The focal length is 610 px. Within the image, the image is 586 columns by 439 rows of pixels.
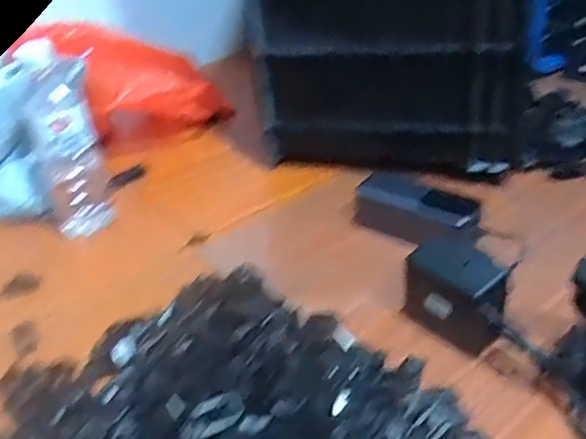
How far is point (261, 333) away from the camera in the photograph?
1.610 feet

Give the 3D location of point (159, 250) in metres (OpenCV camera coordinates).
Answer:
(-0.149, 0.034, 0.678)

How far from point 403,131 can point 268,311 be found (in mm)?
317

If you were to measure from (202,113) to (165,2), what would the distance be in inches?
8.46

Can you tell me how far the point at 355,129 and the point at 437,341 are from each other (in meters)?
0.33

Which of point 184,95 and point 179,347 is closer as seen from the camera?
point 179,347

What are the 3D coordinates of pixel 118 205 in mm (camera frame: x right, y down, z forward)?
(-215, -18, 748)

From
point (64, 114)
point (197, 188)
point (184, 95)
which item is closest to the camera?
point (64, 114)

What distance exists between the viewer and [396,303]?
57.3cm

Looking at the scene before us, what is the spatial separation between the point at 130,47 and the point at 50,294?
421mm

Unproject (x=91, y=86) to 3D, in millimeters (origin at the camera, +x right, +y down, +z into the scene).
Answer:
(-289, -190, 868)

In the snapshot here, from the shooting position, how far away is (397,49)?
0.68 m

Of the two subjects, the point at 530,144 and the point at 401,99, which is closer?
the point at 401,99

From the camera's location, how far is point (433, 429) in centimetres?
43.7

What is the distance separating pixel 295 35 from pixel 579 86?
1.952 ft

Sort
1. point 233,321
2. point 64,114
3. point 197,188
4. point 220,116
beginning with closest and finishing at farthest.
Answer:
point 233,321 < point 64,114 < point 197,188 < point 220,116

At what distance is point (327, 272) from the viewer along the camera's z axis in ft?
2.11

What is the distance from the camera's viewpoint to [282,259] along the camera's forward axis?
2.165 ft

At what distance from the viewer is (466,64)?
668mm

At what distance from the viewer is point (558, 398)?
0.47 metres

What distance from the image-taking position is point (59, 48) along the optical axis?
844 millimetres

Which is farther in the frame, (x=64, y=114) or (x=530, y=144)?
(x=530, y=144)

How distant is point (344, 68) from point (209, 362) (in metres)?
0.39
